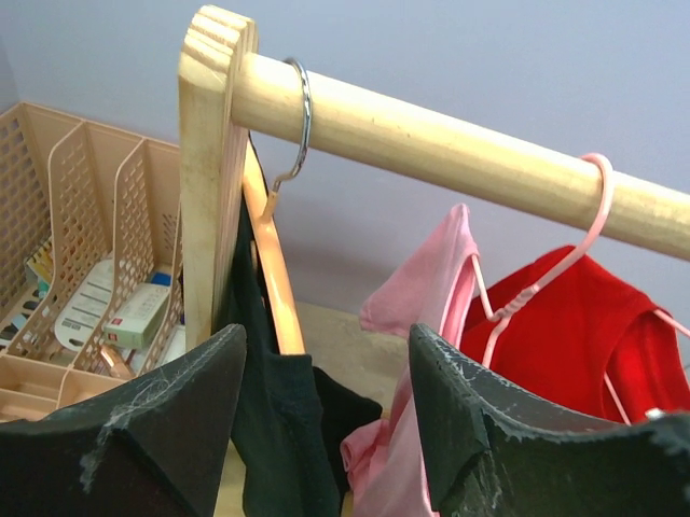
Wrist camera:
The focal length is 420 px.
Tell me the distance from the camera to the organiser tray seen at (x=76, y=269). 63.6 centimetres.
Tell me the distance from the camera to the point at (x=337, y=223). 65.8 centimetres.
Tell me the distance from the camera to the point at (x=308, y=437). 18.2 centimetres.
Tell me the distance from the camera to the point at (x=190, y=430). 9.6 centimetres.
Tell me the distance from the camera to the point at (x=314, y=334). 75.5 centimetres.
Tell me the distance from the camera to the point at (x=28, y=379). 53.7 centimetres.
